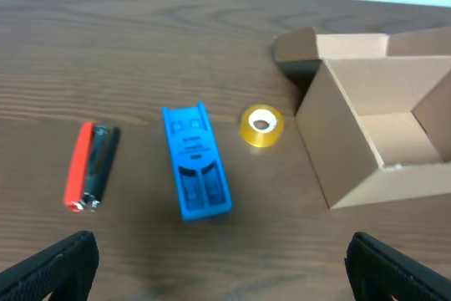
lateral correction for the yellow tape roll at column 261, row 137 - 5 centimeters right
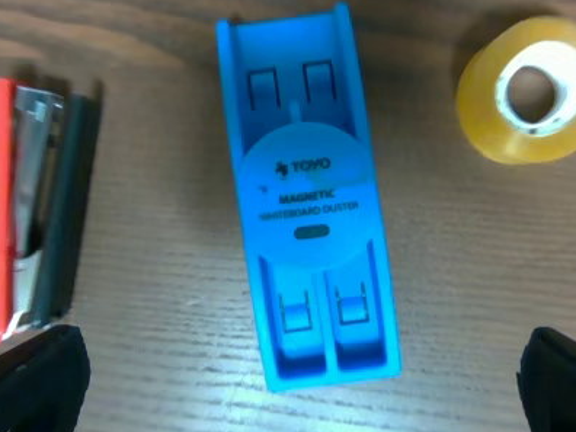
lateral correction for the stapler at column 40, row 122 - 10 centimeters left
